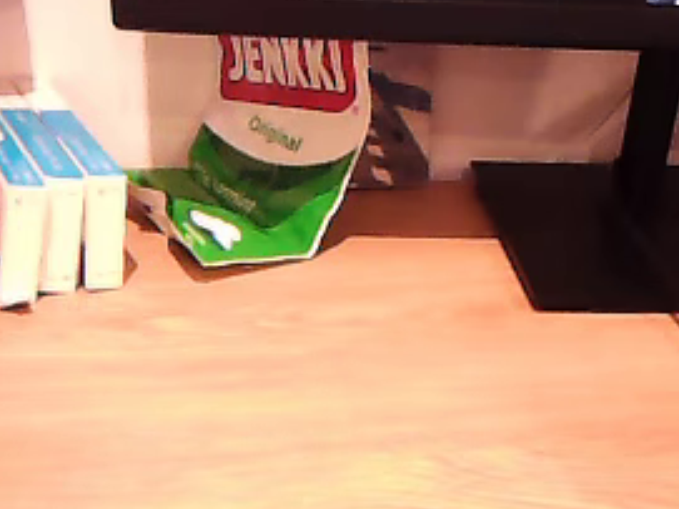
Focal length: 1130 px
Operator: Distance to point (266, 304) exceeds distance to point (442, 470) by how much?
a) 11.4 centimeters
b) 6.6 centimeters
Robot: a
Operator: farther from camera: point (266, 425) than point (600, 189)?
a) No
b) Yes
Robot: a
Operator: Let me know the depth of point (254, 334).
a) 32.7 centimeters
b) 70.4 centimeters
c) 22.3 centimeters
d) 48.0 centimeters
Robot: d
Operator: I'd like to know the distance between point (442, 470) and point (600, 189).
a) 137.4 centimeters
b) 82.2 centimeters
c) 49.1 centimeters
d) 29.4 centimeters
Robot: d
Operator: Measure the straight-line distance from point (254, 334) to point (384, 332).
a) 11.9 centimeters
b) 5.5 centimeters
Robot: b
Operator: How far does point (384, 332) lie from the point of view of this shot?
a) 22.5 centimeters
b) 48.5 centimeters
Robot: b
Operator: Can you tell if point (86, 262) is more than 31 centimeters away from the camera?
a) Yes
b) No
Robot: a
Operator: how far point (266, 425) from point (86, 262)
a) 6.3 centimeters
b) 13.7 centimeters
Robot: b
